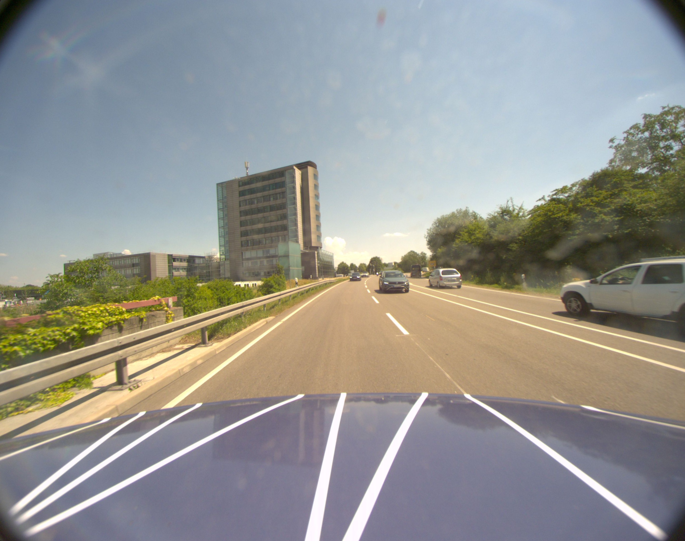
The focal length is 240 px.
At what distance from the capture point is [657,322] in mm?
5306

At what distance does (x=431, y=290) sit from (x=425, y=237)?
30730 millimetres

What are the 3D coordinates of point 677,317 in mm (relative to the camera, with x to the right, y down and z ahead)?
(6862, 908, 4947)

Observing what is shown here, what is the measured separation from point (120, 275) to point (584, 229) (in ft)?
96.6

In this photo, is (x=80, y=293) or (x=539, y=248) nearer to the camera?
(x=80, y=293)

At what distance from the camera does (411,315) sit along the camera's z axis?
8744 millimetres

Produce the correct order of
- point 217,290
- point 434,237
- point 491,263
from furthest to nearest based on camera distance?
point 434,237, point 491,263, point 217,290

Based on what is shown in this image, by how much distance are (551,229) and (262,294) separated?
34.6 m

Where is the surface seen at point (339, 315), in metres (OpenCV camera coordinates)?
(-0.15, 1.65, 9.33)

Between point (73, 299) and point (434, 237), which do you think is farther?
point (434, 237)

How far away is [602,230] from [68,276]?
3169cm

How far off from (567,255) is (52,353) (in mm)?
22532

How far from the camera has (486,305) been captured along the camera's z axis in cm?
1031

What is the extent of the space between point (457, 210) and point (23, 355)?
4914cm

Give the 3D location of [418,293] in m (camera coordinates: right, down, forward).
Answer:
(4.92, 1.36, 15.83)

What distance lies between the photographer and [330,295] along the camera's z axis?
17511 mm

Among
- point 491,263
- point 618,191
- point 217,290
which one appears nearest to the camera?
point 618,191

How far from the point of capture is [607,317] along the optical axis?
739 cm

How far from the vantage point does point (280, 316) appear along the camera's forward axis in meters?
9.49

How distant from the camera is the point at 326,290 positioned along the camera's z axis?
21.3 m

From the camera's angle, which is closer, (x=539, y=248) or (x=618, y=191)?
(x=618, y=191)

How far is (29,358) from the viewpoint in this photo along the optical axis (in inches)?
118

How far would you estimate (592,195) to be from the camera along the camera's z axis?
15623mm
